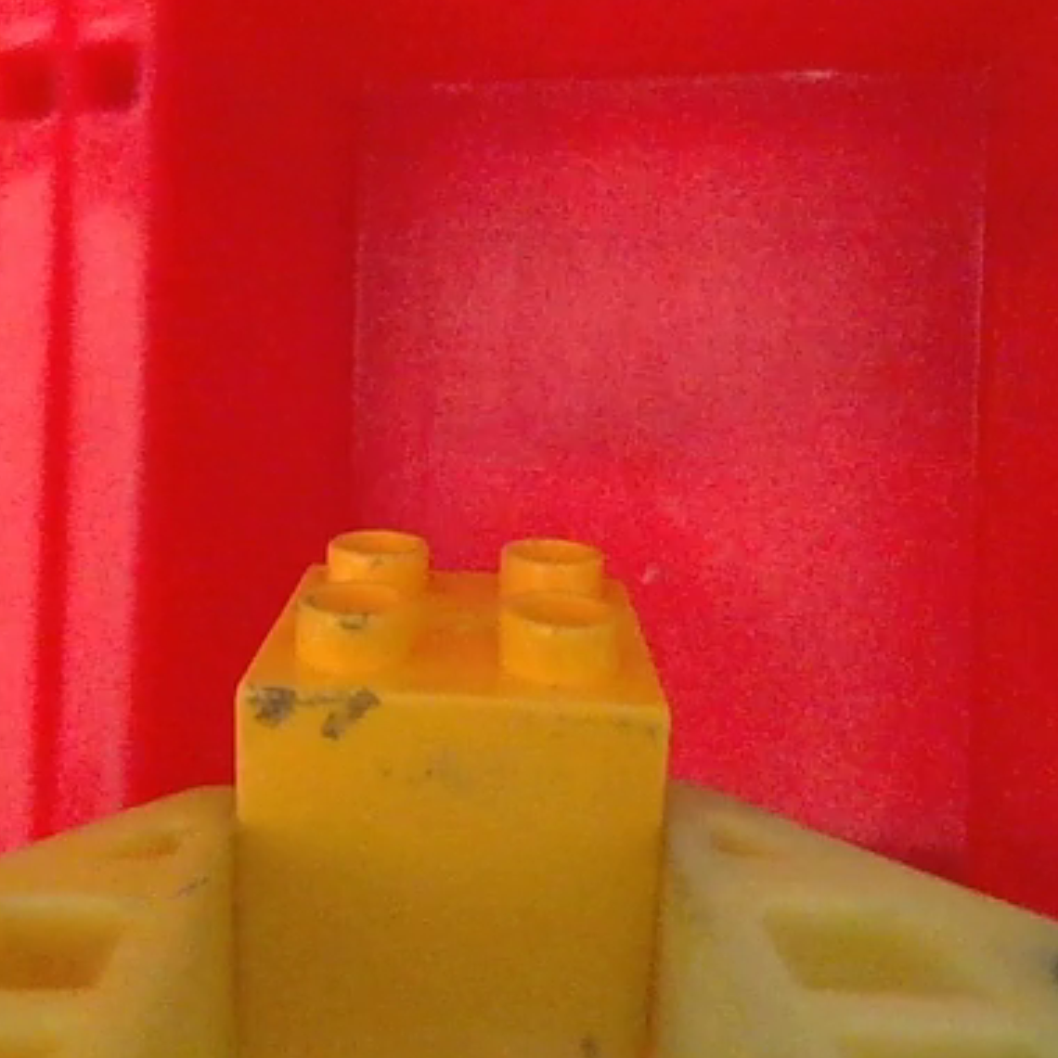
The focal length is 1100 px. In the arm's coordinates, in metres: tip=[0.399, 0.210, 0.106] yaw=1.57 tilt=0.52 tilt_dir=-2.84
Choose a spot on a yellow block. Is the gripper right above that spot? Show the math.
Yellow block: at (455, 730)
Spot straight below the gripper: (444, 842)
Error right in the picture ≈ 0.003 m
Error up in the picture ≈ 0.013 m
Picture right, in the arm's axes = (cos(yaw), sin(yaw)) = (cos(1.57), sin(1.57)) = (0.001, 1.000)
Picture up, in the arm's axes = (-sin(yaw), cos(yaw)) = (-1.000, 0.001)
Move = error right * picture right + error up * picture up = 0.003 * (0.001, 1.000) + 0.013 * (-1.000, 0.001) = (-0.013, 0.003) m
New position = tip + move = (0.399, 0.210) + (-0.013, 0.003) = (0.386, 0.213) m
Distance to move = sqrt((-0.013)^2 + 0.003^2) = 0.013 m
Lined up (within 0.02 m)? 0.013 < 0.02, so yes
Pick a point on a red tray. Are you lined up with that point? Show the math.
Red tray: at (778, 187)
Spot straight below the gripper: (444, 842)
Error right in the picture ≈ 0.038 m
Error up in the picture ≈ 0.077 m
Picture right, in the arm's axes = (cos(yaw), sin(yaw)) = (cos(1.57), sin(1.57)) = (0.001, 1.000)
Picture up, in the arm's axes = (-sin(yaw), cos(yaw)) = (-1.000, 0.001)
Move = error right * picture right + error up * picture up = 0.038 * (0.001, 1.000) + 0.077 * (-1.000, 0.001) = (-0.077, 0.038) m
New position = tip + move = (0.399, 0.210) + (-0.077, 0.038) = (0.322, 0.248) m
Distance to move = sqrt((-0.077)^2 + 0.038^2) = 0.086 m
Lined up (within 0.02 m)? 0.086 >= 0.02, so no
